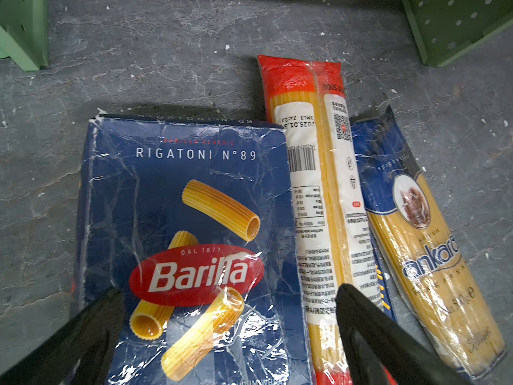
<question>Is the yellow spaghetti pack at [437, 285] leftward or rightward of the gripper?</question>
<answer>Right.</answer>
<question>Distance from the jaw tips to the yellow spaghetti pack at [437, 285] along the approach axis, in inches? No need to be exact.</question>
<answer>4 inches.</answer>
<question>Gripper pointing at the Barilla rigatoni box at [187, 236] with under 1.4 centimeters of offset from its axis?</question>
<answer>No.</answer>
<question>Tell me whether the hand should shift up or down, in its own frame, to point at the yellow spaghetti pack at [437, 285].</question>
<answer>Down.</answer>
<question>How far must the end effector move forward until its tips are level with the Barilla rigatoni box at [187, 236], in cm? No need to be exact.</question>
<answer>6 centimeters.</answer>
